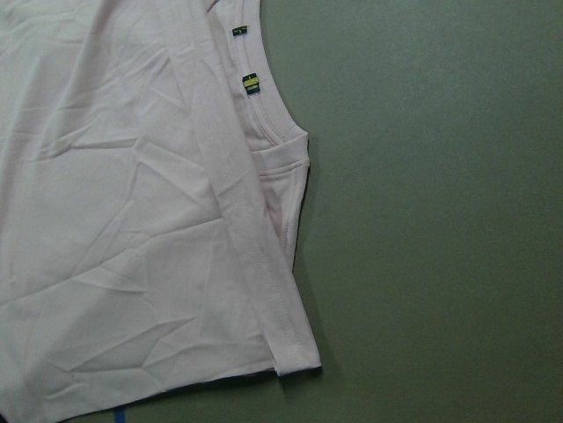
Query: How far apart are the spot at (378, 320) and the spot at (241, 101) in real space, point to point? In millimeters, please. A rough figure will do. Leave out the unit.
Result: 189
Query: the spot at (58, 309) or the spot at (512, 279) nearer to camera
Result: spot at (512, 279)
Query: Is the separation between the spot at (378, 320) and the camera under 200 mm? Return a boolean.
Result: false
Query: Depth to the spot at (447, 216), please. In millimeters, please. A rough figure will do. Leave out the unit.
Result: 258
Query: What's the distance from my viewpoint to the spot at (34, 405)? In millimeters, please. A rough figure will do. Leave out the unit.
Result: 321
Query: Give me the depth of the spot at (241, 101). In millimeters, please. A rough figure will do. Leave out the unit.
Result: 316
